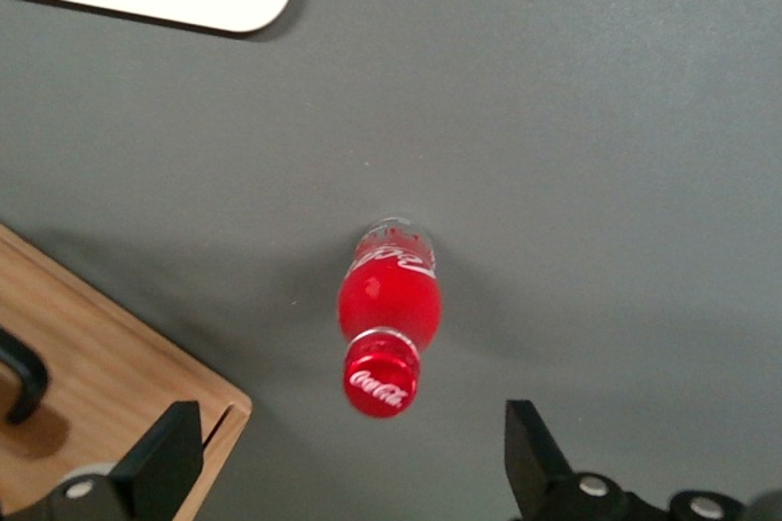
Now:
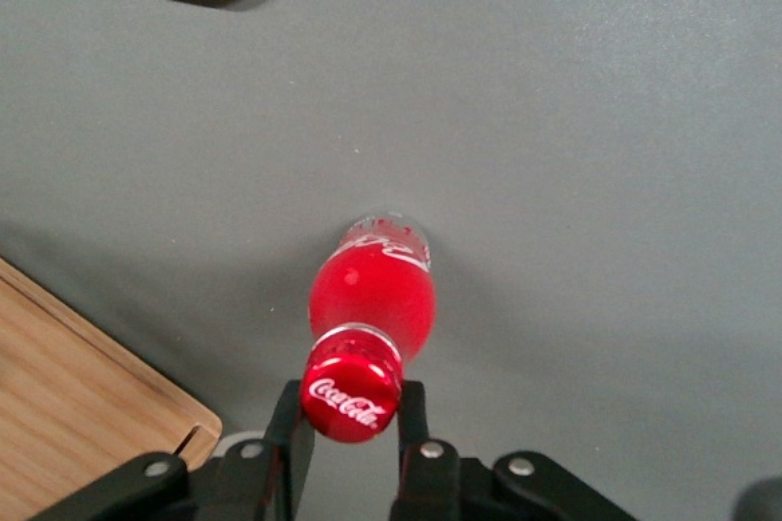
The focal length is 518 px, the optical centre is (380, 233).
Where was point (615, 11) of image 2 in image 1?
[593, 38]
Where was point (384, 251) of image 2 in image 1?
[400, 263]
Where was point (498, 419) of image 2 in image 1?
[493, 396]
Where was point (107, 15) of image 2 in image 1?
[144, 47]
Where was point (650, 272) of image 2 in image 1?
[625, 266]
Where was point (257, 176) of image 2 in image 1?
[279, 186]
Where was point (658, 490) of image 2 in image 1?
[633, 455]
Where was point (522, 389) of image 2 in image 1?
[514, 369]
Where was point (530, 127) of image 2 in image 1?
[519, 141]
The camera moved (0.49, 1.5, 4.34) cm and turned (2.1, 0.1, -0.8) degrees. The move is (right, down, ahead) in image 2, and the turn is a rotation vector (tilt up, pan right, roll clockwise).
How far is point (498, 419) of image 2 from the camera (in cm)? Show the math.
In image 1: (493, 396)
Lens distortion: small
Corrected for the turn = (493, 396) rotated by (-2.1, -0.1, 0.8) degrees = (491, 419)
Disparity in x = 491 - 498 = -7 px, too small to triangulate
Estimated depth ≈ 33.8 cm
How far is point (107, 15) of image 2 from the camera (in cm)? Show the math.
In image 1: (144, 47)
Lens distortion: small
Corrected for the turn = (144, 47) rotated by (-2.1, -0.1, 0.8) degrees = (148, 65)
Disparity in y = 65 - 15 = 50 px
Pixels from centre = 65 - 233 = -168 px
Depth = (focal length · move down - pixels from centre · move ahead) / disparity = (518 · 1.5 - (-168) · 4.34) / 50 = (777 - (-729.12)) / 50 = 1506.12 / 50 = 30.1 cm
